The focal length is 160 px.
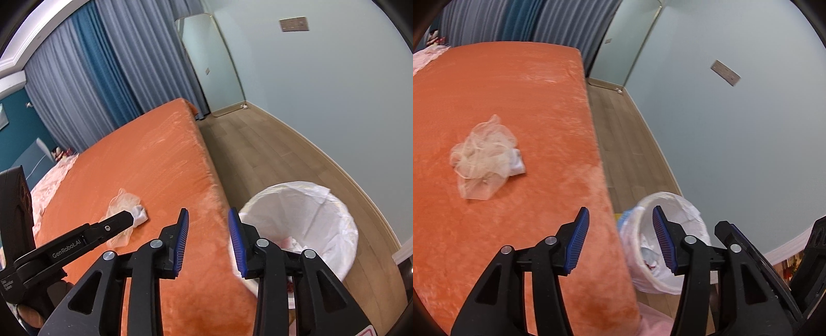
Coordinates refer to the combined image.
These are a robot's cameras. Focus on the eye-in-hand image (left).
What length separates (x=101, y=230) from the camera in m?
0.11

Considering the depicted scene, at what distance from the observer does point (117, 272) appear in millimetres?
62

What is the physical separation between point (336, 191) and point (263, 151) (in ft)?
2.12

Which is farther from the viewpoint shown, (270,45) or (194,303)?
(270,45)

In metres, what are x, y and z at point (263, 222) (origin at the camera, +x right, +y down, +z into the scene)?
(0.136, 0.118, 0.362)

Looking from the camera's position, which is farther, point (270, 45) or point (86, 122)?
point (86, 122)

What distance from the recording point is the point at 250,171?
1.12m

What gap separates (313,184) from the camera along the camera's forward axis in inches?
11.63

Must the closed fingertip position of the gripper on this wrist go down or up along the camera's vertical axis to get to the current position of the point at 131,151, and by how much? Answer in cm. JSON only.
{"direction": "up", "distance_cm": 15.9}

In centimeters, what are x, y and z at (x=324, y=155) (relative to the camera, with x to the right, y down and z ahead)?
(80.7, -12.5, 89.6)

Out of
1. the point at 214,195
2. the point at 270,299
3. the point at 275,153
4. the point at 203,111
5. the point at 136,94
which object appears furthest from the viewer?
the point at 203,111

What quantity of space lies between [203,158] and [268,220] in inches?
12.87

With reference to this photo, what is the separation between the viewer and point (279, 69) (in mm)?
948

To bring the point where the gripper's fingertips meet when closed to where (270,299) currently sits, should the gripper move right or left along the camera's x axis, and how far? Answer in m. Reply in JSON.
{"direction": "right", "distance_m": 0.024}

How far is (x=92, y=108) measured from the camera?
5.196ft

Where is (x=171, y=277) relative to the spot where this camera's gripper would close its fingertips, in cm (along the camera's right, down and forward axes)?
(-2.0, 1.8, -5.9)

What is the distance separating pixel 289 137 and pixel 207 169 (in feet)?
3.40

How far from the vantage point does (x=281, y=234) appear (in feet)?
1.34

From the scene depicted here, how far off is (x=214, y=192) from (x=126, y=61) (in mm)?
1920

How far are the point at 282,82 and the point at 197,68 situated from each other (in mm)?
1110

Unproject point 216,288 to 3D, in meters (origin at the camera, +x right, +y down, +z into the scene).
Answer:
(0.016, 0.212, 0.242)

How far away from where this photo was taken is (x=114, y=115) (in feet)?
5.64

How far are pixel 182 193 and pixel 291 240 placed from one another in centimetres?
36.2

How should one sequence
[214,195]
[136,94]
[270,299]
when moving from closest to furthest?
1. [270,299]
2. [214,195]
3. [136,94]

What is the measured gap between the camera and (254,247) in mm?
79

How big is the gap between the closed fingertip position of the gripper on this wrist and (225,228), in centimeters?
24.3

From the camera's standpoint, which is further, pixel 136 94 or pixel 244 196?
pixel 136 94
